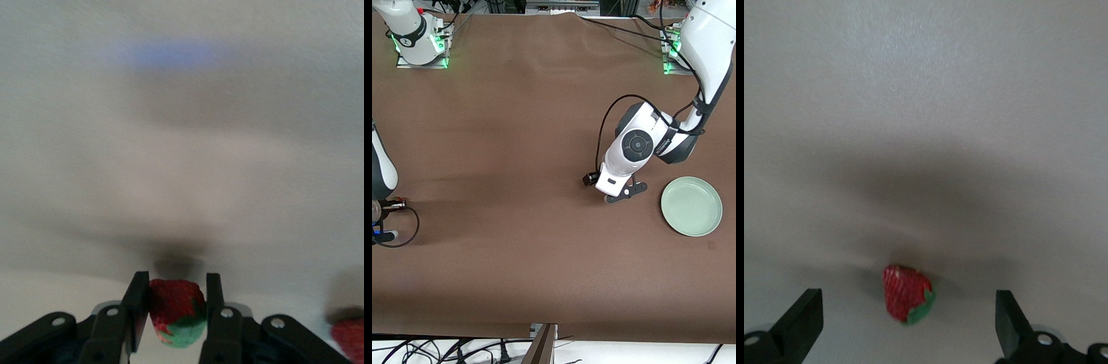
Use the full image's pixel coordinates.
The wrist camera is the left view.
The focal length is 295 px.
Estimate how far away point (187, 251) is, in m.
0.160
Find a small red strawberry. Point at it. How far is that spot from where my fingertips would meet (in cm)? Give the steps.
Where the fingertips would meet: at (178, 290), depth ≈ 16.4 cm
Small red strawberry: at (176, 305), depth ≈ 13.9 cm
Forward = object depth − fingertip depth = 13.9 − 16.4 = -2.5 cm
Right of the fingertips ≈ 0.1 cm
Down from the fingertips ≈ -0.2 cm
Distance = √(forward² + right² + down²) = √((-2.5)² + 0.1² + (-0.2)²) = 2.5 cm
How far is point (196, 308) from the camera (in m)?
0.140
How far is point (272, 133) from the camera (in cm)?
12.7
